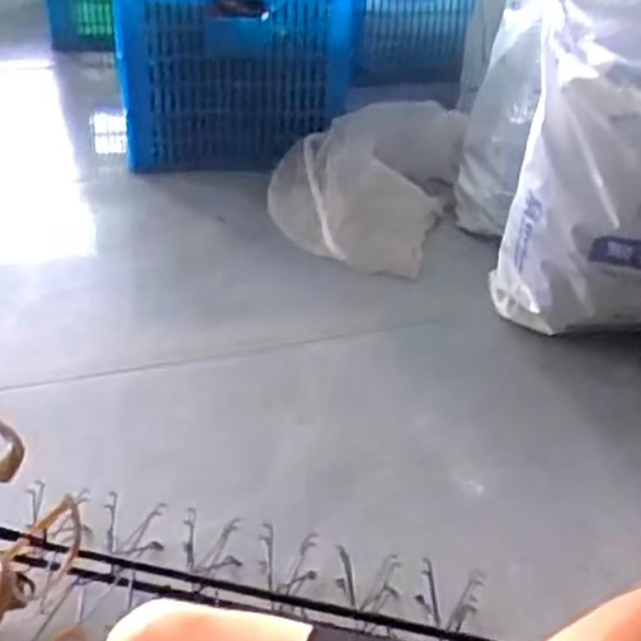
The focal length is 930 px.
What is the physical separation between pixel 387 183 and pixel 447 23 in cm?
69.1

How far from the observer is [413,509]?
1.215 metres

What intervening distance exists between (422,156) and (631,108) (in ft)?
2.206

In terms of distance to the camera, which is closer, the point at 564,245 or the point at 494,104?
the point at 564,245

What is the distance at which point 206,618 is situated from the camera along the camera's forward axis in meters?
0.511

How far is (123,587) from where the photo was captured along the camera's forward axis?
3.214 ft

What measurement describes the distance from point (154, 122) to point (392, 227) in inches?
19.20

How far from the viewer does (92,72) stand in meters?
2.310

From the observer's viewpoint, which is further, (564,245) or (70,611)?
(564,245)

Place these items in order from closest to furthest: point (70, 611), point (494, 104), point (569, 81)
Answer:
point (70, 611) < point (569, 81) < point (494, 104)

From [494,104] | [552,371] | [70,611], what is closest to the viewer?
[70,611]

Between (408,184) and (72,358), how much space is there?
28.68 inches

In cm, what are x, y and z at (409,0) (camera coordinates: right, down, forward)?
(20.0, -72.0, 208.6)

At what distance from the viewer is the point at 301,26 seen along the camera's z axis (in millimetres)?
1733

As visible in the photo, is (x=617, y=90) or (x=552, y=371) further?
(x=552, y=371)

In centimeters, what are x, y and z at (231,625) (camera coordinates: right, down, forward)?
(-4.8, 16.6, 51.3)

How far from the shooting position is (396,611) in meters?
1.038

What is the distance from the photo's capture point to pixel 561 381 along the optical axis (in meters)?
1.423

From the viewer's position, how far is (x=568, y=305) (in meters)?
1.350

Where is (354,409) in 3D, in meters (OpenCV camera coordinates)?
(0.048, 0.124, 1.305)

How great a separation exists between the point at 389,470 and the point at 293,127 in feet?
2.900

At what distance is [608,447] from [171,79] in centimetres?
100.8

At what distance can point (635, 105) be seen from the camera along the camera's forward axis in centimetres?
111.5
